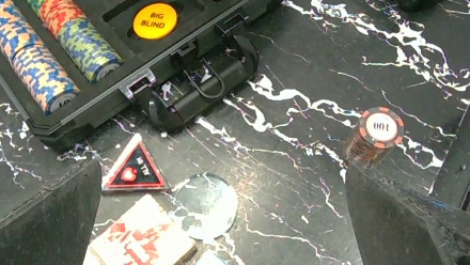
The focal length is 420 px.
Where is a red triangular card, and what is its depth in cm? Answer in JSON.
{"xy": [135, 172], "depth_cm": 41.5}
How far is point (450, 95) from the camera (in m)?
0.458
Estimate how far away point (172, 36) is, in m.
0.429
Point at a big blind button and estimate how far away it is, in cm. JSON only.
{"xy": [156, 19], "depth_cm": 45.5}
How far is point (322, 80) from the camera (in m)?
0.467
